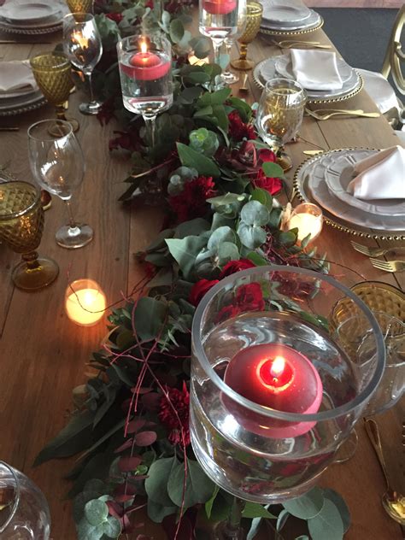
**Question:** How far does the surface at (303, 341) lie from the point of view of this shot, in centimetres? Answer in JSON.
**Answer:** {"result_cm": 95.7}

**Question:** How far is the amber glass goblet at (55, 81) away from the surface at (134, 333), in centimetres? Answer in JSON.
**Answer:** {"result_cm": 65.9}

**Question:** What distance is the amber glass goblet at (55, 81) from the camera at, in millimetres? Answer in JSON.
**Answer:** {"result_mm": 1471}

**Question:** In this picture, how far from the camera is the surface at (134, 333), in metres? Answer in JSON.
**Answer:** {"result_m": 1.021}

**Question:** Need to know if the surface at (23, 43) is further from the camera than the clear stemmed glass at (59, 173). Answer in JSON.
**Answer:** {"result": true}

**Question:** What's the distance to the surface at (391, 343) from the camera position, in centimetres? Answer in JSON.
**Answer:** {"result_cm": 100.7}

